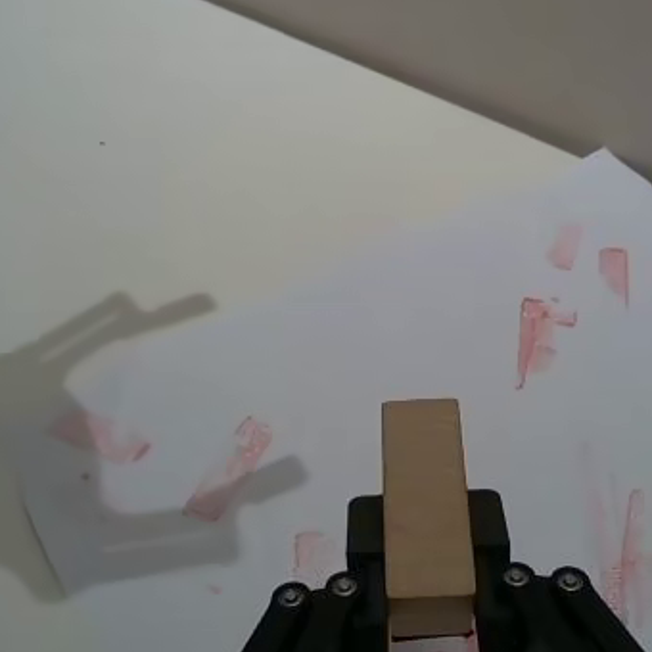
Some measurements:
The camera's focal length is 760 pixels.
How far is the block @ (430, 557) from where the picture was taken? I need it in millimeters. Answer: It's 152 mm away.
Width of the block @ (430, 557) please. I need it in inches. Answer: Just about 0.7 in.
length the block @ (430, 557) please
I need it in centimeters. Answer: It's 5.0 cm long.
